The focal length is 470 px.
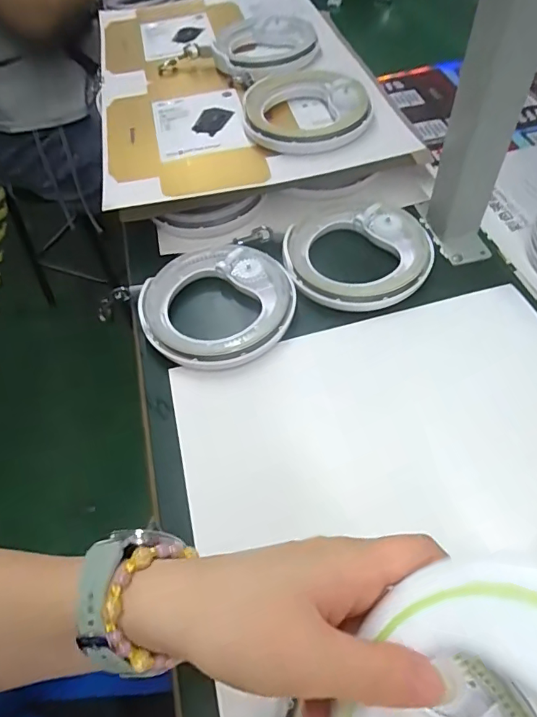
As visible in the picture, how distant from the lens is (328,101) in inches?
19.28

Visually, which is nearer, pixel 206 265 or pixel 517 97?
pixel 517 97

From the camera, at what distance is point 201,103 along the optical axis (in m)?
0.533

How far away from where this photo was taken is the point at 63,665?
233 mm

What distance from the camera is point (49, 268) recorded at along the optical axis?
1411 millimetres

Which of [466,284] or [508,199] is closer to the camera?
[466,284]

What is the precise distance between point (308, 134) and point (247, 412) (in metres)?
0.277

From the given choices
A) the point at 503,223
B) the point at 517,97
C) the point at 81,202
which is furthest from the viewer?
the point at 81,202

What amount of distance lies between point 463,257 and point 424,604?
340 mm

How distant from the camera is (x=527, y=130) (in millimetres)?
569

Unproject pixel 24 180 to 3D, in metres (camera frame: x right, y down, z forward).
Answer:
(-0.537, -0.392, 1.043)

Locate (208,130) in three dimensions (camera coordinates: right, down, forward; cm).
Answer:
(-6.3, -24.2, 50.4)

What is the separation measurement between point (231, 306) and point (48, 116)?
2.440 ft

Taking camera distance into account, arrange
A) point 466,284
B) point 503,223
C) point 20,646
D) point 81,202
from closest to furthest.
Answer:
1. point 20,646
2. point 466,284
3. point 503,223
4. point 81,202

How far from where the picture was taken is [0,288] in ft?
5.189

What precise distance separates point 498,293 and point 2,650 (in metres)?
0.425

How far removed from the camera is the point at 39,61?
33.98 inches

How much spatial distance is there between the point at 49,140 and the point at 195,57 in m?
0.529

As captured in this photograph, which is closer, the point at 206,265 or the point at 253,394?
the point at 253,394

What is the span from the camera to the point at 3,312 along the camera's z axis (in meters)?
1.579

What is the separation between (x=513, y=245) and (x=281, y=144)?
0.807 feet

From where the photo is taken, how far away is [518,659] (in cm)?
15.5

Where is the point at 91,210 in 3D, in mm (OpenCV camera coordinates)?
(-413, -346, 1105)
